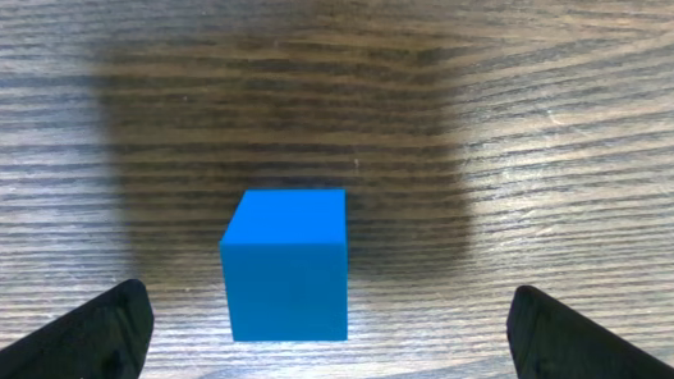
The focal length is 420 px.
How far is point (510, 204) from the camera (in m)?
0.109
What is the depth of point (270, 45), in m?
0.095
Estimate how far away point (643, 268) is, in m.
0.117
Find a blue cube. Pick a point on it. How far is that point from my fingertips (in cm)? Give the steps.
Where the fingertips would meet: at (329, 307), depth ≈ 9.9 cm
Blue cube: at (288, 263), depth ≈ 8.4 cm
Ahead = object depth − fingertip depth = 8.4 − 9.9 = -1.5 cm
Right of the fingertips ≈ -0.8 cm
Down from the fingertips ≈ -1.4 cm
Total distance = √(ahead² + right² + down²) = √((-1.5)² + (-0.8)² + (-1.4)²) = 2.2 cm
